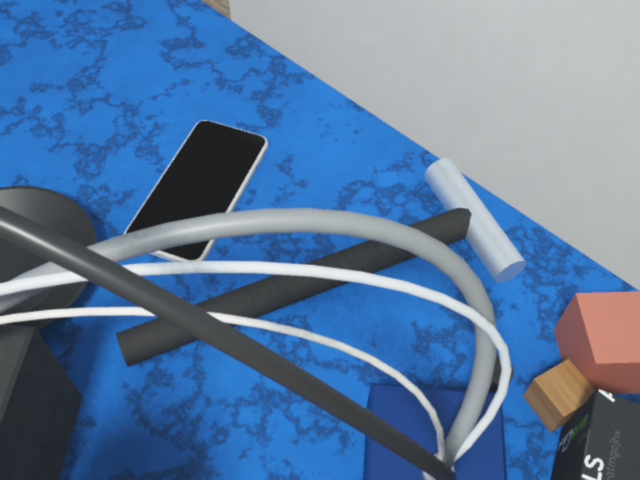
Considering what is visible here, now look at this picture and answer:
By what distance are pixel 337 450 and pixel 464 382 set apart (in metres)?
0.102

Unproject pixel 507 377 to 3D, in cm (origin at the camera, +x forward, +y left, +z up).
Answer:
(36.9, -9.9, -7.3)

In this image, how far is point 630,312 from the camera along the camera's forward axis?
0.463 meters

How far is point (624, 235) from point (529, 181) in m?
0.136

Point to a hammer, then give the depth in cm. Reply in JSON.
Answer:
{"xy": [358, 257], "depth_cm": 51.7}

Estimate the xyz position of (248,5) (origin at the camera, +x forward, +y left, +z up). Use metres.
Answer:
(1.128, 0.116, 0.380)

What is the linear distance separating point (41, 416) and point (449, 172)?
0.348 meters

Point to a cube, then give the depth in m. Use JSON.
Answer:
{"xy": [558, 394], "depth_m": 0.453}

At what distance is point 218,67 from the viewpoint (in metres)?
0.670

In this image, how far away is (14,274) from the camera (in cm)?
52.9

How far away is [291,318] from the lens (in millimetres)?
515

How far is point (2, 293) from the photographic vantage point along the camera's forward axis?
0.288 metres

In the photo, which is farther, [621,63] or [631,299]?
[621,63]

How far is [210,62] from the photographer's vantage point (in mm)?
673

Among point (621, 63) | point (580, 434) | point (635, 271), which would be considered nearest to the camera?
point (580, 434)

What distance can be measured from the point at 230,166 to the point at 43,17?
29.0 cm

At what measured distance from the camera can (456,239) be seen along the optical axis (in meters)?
0.542

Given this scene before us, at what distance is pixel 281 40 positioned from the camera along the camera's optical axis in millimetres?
1122

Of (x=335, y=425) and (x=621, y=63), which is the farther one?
(x=621, y=63)
